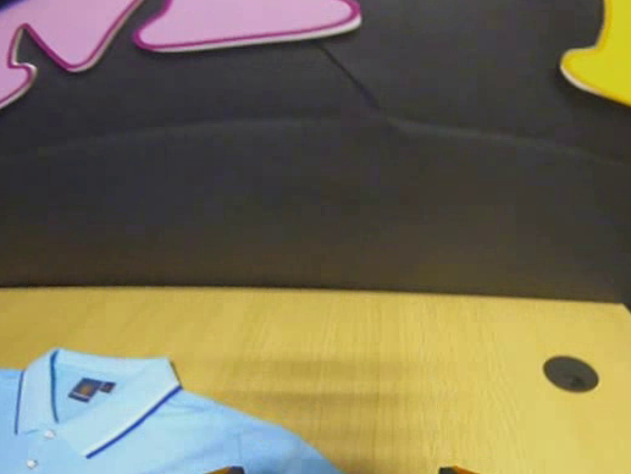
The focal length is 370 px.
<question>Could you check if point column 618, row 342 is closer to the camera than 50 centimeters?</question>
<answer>Yes.</answer>
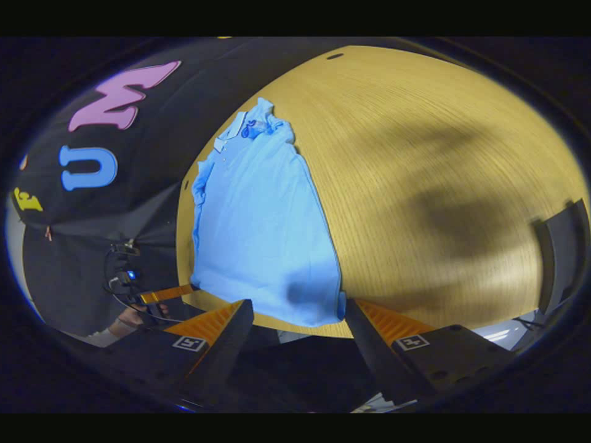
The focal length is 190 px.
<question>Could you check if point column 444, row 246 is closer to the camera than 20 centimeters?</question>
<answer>Yes.</answer>
